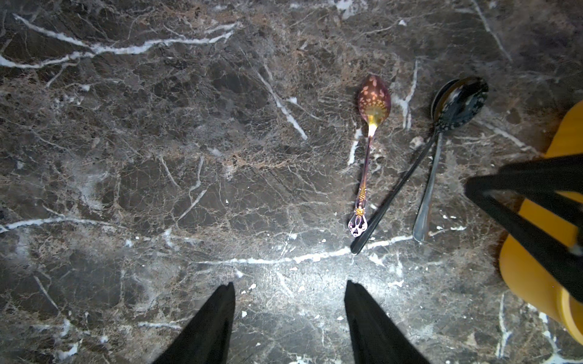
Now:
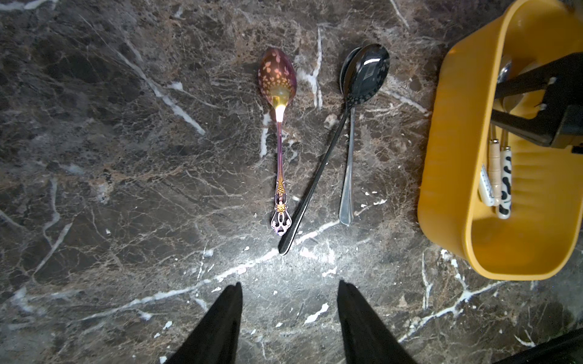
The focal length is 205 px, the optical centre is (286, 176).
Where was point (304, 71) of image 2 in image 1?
[397, 96]
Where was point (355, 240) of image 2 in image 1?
[426, 260]
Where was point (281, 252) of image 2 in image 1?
[352, 252]
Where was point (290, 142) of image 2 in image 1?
[375, 156]
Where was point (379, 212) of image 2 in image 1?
[456, 238]
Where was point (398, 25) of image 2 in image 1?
[500, 60]
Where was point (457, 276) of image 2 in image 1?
[546, 333]
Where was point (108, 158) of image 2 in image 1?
[237, 147]
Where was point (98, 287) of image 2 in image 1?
[213, 241]
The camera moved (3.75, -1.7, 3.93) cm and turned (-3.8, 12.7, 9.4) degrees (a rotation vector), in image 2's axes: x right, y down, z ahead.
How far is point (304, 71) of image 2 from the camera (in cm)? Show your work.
In image 1: (397, 96)
Lens distortion: small, but non-square pixels can throw off triangulation
Depth: about 19.9 cm
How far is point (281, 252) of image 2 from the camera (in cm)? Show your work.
In image 1: (352, 252)
Lens distortion: small
With the camera's turn undone = (352, 252) rotated by (3.8, -12.7, -9.4) degrees = (313, 226)
Parallax in x = 313 - 281 = 32 px
Pixels from centre = 313 - 286 = 27 px
Depth = (focal length * move right - pixels from centre * move ahead) / parallax = (205 * 3.75 - 27 * 3.93) / 32 = (768.75 - 106.11) / 32 = 662.64 / 32 = 20.7 cm
